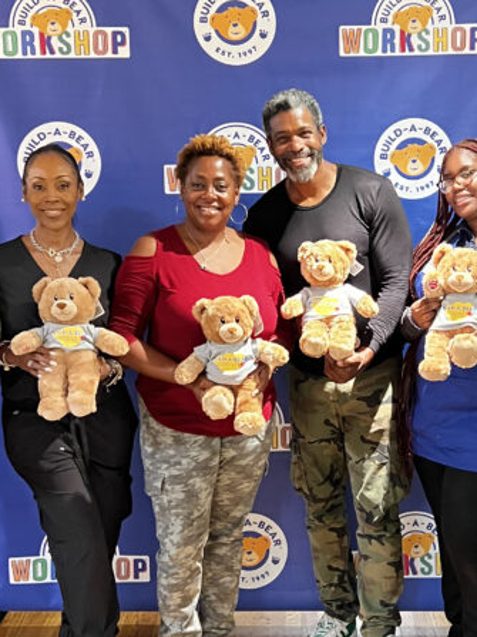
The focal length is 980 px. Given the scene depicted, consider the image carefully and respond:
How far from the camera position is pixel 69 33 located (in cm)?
320

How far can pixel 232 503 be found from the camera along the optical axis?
2.86 meters

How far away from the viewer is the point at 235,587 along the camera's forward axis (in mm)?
3020

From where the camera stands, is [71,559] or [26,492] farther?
[26,492]

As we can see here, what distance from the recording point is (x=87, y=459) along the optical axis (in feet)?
9.25

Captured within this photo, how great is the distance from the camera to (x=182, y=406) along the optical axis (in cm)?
275

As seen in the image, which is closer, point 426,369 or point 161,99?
point 426,369

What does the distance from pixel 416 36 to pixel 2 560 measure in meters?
2.24

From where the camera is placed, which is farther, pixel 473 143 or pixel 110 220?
pixel 110 220

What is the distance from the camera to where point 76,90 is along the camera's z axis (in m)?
3.22

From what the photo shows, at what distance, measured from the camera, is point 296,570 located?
11.0 feet

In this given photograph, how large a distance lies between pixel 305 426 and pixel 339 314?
1.44ft

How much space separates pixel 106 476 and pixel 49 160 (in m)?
0.90

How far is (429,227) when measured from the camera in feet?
10.4

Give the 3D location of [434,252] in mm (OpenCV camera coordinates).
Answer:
(547, -182, 2679)

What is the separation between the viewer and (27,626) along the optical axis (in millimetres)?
3604

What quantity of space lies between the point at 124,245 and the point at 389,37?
1091mm

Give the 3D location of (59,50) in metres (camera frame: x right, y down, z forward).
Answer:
(-0.57, -0.85, 3.21)

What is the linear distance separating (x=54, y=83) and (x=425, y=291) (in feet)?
4.62

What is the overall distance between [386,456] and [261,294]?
2.04 feet

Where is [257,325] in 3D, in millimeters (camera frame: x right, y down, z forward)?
(54, 20, 2693)
